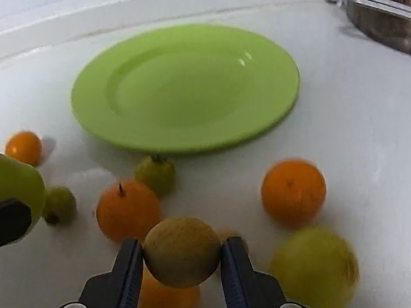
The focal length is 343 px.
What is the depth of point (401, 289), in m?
0.17
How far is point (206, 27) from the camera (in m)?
0.39
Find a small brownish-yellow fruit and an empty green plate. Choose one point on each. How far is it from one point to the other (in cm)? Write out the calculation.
Small brownish-yellow fruit: at (182, 251), depth ≈ 11.3 cm
Empty green plate: at (185, 89), depth ≈ 32.8 cm
Difference across the image ≈ 9.6 cm
Depth difference = 32.8 - 11.3 = 21.5 cm
Distance = sqrt(difference across the image^2 + depth difference^2) = sqrt(9.6^2 + 21.5^2) = 23.5 cm
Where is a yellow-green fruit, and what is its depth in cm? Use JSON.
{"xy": [316, 269], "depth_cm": 14.5}
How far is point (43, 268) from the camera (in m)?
0.21
